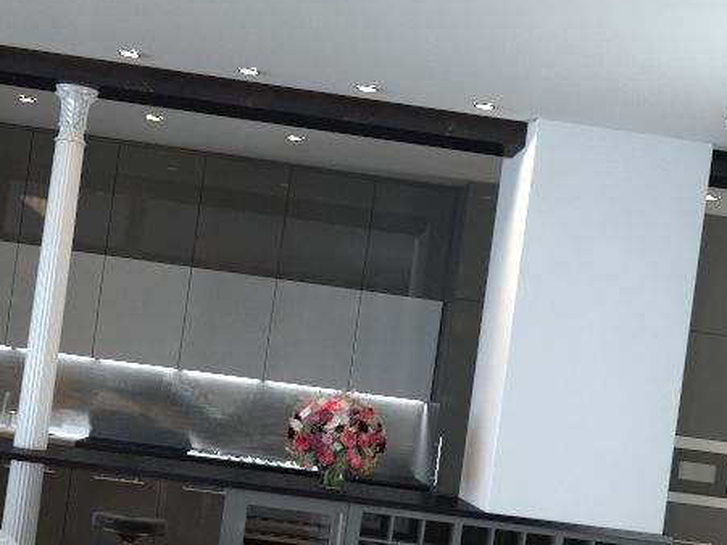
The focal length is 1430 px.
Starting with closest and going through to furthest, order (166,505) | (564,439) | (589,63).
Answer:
(589,63)
(564,439)
(166,505)

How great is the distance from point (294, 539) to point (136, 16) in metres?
2.72

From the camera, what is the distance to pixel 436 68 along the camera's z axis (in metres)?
6.72

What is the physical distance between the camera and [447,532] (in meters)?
7.61

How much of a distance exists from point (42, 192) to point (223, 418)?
203 centimetres

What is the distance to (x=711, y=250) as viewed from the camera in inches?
388

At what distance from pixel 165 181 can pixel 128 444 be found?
1842mm

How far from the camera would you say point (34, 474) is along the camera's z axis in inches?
298

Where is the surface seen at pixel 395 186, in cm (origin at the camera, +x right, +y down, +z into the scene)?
(23, -60, 1014)

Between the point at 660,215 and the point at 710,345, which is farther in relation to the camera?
the point at 710,345

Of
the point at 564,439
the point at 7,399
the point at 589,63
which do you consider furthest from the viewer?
the point at 7,399

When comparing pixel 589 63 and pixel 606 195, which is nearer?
pixel 589 63

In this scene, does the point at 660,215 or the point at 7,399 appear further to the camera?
the point at 7,399

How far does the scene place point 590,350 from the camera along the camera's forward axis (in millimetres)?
7443

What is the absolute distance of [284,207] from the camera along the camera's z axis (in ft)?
33.0

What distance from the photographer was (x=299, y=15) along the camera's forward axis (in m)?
6.09

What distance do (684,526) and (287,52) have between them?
4754 mm

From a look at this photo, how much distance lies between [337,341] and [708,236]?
2647 mm

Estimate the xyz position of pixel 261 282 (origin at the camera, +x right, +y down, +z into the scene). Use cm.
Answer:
(-71, 8, 1001)

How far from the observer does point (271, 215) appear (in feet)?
33.0

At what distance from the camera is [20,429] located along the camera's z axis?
24.9 feet

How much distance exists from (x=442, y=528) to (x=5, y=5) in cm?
347

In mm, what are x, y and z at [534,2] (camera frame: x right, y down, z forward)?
(639, -1005, 5462)
